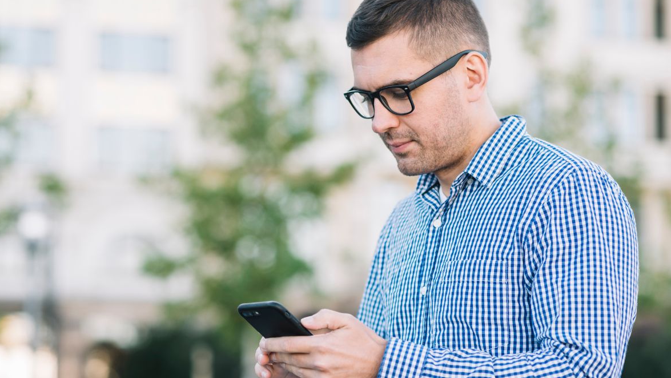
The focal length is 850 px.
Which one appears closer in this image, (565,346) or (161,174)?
(565,346)

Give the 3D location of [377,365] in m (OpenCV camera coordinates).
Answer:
(0.10, 0.40, 1.95)

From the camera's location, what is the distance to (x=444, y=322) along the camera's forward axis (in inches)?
86.7

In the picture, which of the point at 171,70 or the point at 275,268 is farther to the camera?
the point at 171,70

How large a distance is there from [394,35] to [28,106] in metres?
10.6

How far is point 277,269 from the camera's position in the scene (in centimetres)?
1526

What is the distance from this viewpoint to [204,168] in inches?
723

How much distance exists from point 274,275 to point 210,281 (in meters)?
1.39

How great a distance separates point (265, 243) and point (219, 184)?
1.40 meters

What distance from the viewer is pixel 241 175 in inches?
640

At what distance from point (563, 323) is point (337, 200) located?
80.8 feet

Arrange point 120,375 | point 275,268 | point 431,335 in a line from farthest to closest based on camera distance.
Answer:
point 120,375 > point 275,268 > point 431,335

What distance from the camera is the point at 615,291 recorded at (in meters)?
1.92

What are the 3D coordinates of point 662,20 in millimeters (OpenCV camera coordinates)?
(10604, -5469, 27777)

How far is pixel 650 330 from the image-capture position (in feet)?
76.3

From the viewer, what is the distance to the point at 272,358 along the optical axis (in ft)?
6.74

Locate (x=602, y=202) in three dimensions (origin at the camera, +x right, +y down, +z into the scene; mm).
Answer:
(625, 32, 2002)

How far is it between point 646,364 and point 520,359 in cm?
1733

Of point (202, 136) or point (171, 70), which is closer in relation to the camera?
point (202, 136)

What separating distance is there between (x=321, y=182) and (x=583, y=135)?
207 inches

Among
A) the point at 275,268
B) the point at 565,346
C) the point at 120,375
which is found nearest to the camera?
the point at 565,346

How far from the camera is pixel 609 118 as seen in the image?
663 inches

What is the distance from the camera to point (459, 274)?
218 centimetres
